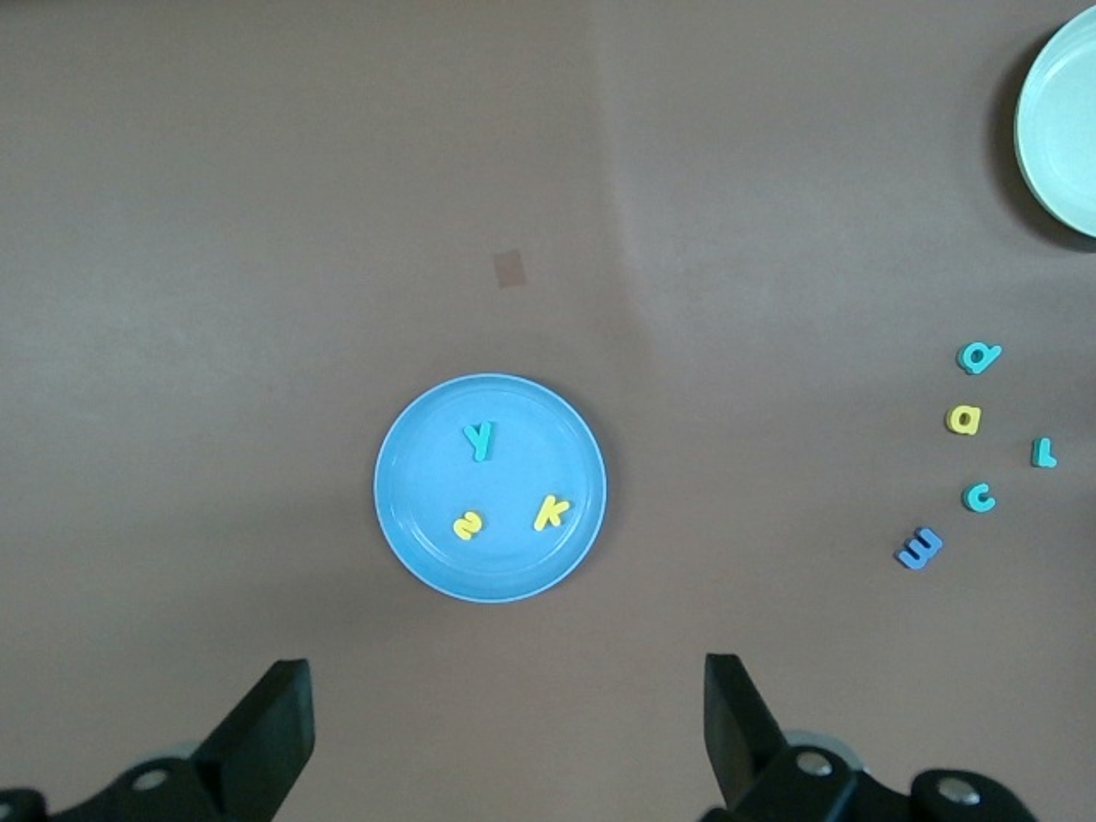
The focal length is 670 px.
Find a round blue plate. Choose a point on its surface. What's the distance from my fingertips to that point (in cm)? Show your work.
Where the fingertips would meet: at (511, 669), depth ≈ 16.4 cm
Round blue plate: at (413, 516), depth ≈ 58.2 cm
Forward = object depth - fingertip depth = 58.2 - 16.4 = 41.8 cm
Right of the fingertips ≈ -11.2 cm
Down from the fingertips ≈ 2.4 cm
Straight-line distance = sqrt(forward^2 + right^2 + down^2) = sqrt(41.8^2 + (-11.2)^2 + 2.4^2) = 43.3 cm
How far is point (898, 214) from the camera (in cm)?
56.9
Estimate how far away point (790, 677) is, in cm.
60.5
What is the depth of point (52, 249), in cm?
57.2
